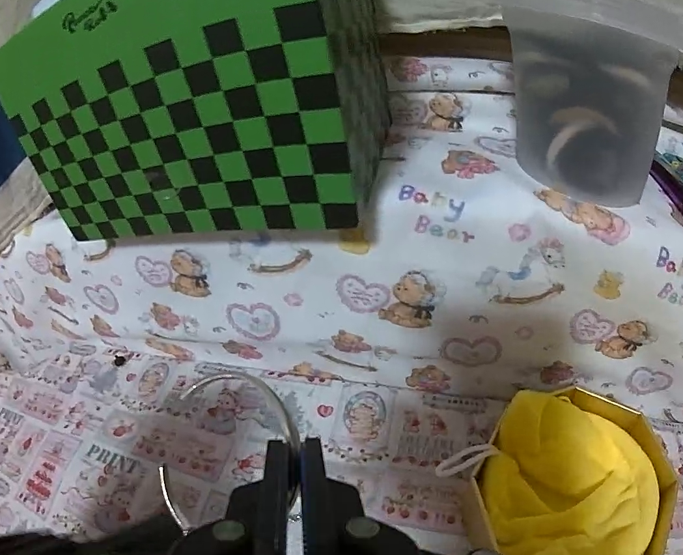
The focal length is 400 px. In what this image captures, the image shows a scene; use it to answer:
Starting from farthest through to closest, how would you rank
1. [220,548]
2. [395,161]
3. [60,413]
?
[60,413]
[395,161]
[220,548]

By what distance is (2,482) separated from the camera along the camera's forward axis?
212 millimetres

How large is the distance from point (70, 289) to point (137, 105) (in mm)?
206

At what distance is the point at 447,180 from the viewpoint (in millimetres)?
184

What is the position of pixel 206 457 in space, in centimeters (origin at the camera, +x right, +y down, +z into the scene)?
(-8.7, 11.6, 22.9)

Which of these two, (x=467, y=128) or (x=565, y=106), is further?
(x=467, y=128)

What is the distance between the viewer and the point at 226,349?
27.4cm

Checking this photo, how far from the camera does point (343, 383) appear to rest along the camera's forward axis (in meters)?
0.266

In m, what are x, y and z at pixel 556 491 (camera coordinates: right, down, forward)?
(0.123, 0.109, 0.173)

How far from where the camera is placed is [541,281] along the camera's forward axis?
181 mm

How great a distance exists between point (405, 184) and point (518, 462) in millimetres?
154

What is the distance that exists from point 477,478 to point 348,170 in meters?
0.156

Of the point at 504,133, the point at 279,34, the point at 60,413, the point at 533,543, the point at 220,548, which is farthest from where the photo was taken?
the point at 60,413

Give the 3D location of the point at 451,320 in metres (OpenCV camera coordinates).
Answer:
(0.059, 0.021, 0.207)

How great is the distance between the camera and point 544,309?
190 millimetres

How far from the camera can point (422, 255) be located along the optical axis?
0.618 ft

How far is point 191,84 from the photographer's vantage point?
12.9cm

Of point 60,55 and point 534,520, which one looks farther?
point 534,520

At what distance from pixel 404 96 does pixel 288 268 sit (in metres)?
0.140

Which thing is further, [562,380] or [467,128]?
[467,128]

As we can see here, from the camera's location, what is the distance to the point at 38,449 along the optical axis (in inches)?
9.42

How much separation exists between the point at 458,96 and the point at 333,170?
143 mm

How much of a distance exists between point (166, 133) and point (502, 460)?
217 millimetres
